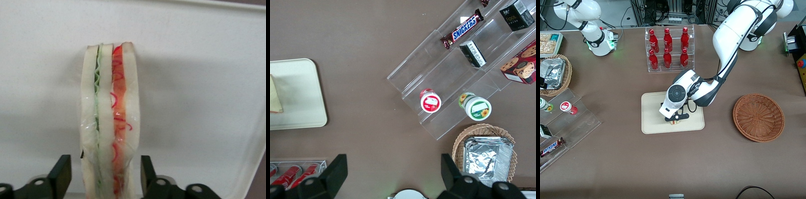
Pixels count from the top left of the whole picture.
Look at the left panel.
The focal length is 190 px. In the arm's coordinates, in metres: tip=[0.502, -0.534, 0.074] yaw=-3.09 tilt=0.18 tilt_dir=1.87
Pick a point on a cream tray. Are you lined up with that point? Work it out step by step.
Cream tray: pixel (19, 79)
Spot straight below the gripper: (106, 163)
Gap right in the image ≈ -0.091 m
Gap up in the image ≈ 0.059 m
Image right, in the arm's axes = (cos(yaw), sin(yaw)) = (cos(-3.09), sin(-3.09)) = (-0.999, -0.052)
Image up, in the arm's axes = (-sin(yaw), cos(yaw)) = (0.052, -0.999)
Move = gap right × image right + gap up × image up = -0.091 × (-0.999, -0.052) + 0.059 × (0.052, -0.999) = (0.094, -0.054) m
New position = tip + move = (0.502, -0.534) + (0.094, -0.054) = (0.596, -0.588) m
Distance to move = √(0.094² + (-0.054)²) = 0.108 m
Lined up (within 0.02 m)? 0.108 ≥ 0.02, so no
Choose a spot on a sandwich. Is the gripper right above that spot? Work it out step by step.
Sandwich: pixel (109, 128)
Spot straight below the gripper: (106, 163)
Gap right in the image ≈ 0.003 m
Gap up in the image ≈ 0.039 m
Image right, in the arm's axes = (cos(yaw), sin(yaw)) = (cos(-3.09), sin(-3.09)) = (-0.999, -0.052)
Image up, in the arm's axes = (-sin(yaw), cos(yaw)) = (0.052, -0.999)
Move = gap right × image right + gap up × image up = 0.003 × (-0.999, -0.052) + 0.039 × (0.052, -0.999) = (-0.001, -0.039) m
New position = tip + move = (0.502, -0.534) + (-0.001, -0.039) = (0.501, -0.573) m
Distance to move = √((-0.001)² + (-0.039)²) = 0.039 m
Lined up (within 0.02 m)? 0.039 ≥ 0.02, so no
